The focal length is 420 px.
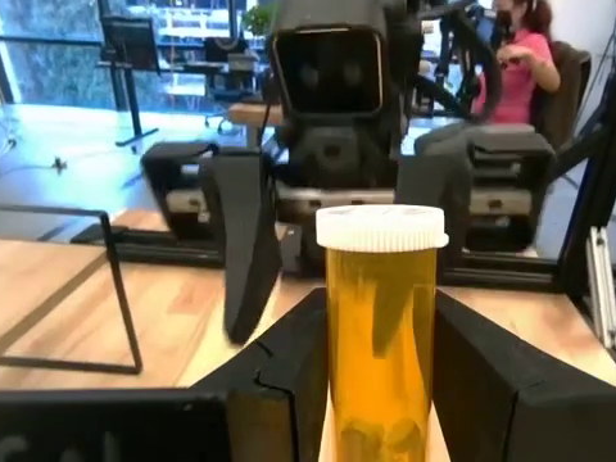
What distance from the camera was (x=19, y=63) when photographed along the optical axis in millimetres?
4149

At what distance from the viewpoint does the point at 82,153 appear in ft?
12.226

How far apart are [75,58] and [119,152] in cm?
110.4

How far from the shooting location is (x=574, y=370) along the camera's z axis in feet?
0.199

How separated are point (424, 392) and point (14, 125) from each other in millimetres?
4988

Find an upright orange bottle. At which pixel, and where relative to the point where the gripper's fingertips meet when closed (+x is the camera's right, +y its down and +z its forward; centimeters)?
(381, 347), offset (-0.3, 0.2, -3.1)

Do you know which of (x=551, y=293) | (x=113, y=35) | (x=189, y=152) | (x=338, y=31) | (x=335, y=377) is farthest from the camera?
(x=113, y=35)

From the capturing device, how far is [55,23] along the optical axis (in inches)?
156.26

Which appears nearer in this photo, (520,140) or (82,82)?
(520,140)

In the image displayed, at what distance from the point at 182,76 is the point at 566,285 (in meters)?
3.956

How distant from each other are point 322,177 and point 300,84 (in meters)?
0.042

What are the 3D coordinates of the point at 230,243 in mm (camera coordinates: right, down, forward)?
(-29, 5, 157)

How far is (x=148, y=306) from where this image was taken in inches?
21.44

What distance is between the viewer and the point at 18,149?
3.706 meters

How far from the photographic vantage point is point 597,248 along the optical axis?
1.683ft

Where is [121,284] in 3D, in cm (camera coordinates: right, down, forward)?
(-17.3, 5.0, 39.9)

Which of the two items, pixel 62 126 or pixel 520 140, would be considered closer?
pixel 520 140

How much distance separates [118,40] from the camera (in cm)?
383.1
